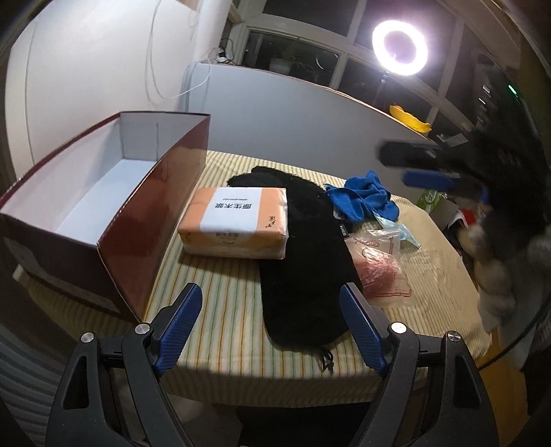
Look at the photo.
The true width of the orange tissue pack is 10.4 centimeters.
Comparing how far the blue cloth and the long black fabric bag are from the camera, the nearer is the long black fabric bag.
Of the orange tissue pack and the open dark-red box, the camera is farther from the open dark-red box.
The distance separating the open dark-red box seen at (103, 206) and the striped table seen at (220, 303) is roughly 22.3 centimeters.
